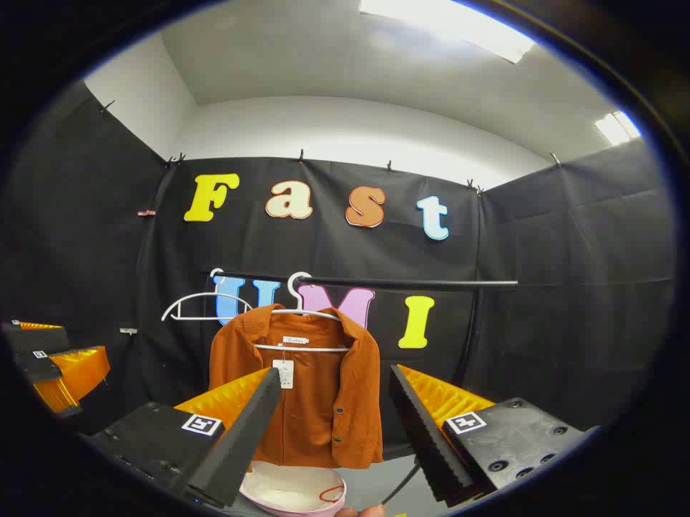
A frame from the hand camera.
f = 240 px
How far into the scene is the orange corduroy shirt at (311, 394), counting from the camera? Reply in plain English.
The image puts the orange corduroy shirt at (311, 394) at a depth of 0.46 m.
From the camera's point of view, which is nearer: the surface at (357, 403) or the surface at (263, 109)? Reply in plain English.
Measured from the camera, the closer of the surface at (357, 403) and the surface at (263, 109) is the surface at (357, 403).
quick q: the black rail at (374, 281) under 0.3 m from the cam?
no
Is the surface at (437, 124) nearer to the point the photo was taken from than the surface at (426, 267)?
no
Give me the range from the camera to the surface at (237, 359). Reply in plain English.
The camera is separated from the surface at (237, 359) by 0.39 m.
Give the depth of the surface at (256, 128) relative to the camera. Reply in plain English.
The surface at (256, 128) lies at roughly 1.51 m from the camera.
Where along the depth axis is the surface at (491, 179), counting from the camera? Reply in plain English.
Relative to the camera, the surface at (491, 179) sits at a depth of 1.69 m.
